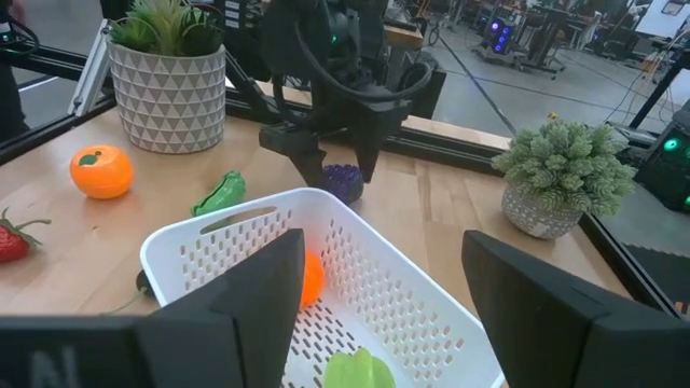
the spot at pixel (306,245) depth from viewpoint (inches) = 12.5
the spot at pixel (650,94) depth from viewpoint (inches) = 140.7
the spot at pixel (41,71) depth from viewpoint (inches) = 22.8
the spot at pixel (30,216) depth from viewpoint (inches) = 12.8
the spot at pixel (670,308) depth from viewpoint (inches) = 14.4
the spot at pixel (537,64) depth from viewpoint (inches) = 184.3
